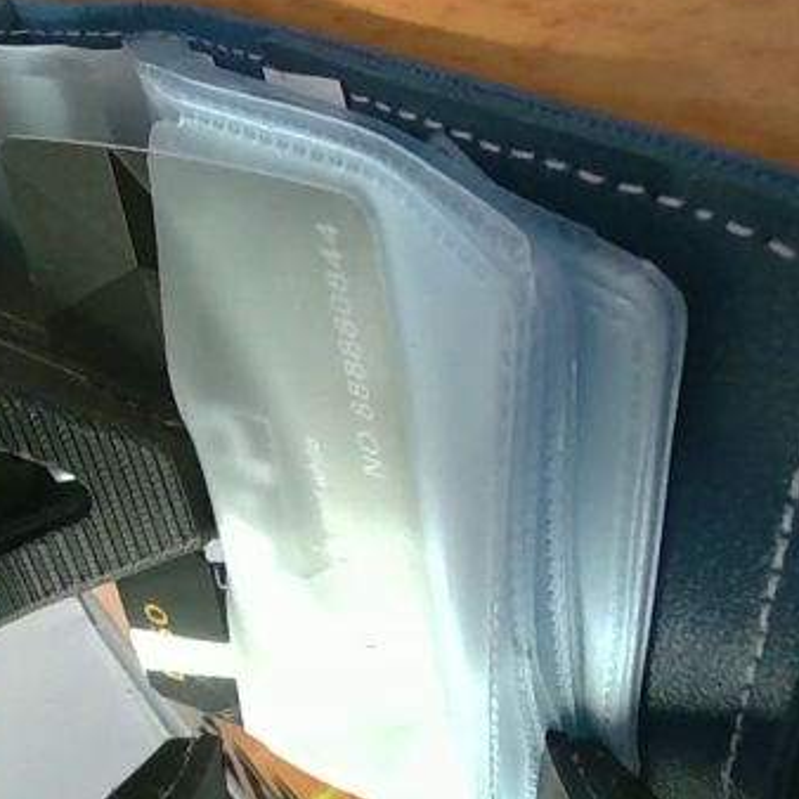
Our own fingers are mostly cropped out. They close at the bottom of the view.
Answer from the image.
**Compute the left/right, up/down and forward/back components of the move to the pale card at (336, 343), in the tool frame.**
0.4 centimeters left, 4.5 centimeters up, 0.6 centimeters forward

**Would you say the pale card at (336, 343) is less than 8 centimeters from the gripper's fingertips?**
Yes

